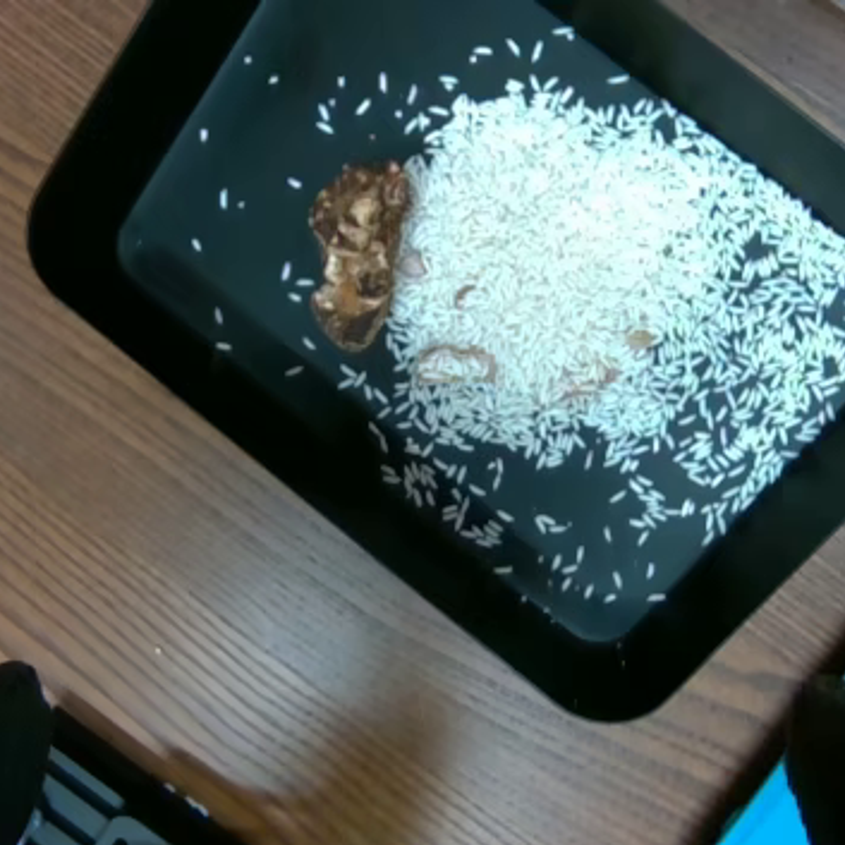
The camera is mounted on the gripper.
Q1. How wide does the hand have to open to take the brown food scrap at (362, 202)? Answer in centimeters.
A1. roughly 2.6 centimeters

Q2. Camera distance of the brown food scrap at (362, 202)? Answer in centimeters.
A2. roughly 25.3 centimeters

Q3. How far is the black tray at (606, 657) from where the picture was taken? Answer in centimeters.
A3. roughly 28.8 centimeters

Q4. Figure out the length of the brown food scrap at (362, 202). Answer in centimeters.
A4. roughly 6.0 centimeters

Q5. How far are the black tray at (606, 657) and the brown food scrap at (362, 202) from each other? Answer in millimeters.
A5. roughly 184 millimeters

